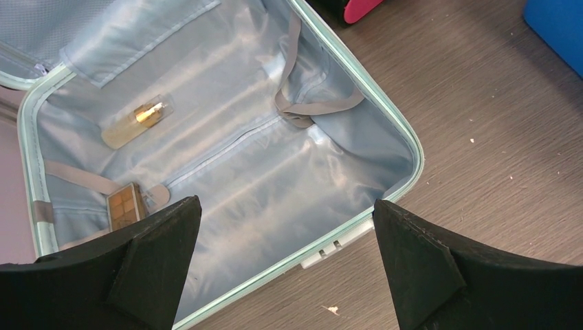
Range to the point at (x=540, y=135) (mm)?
Its depth is about 365 mm.
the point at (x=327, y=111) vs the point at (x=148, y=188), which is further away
The point at (x=148, y=188).
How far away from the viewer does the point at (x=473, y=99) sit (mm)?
Around 398 mm.
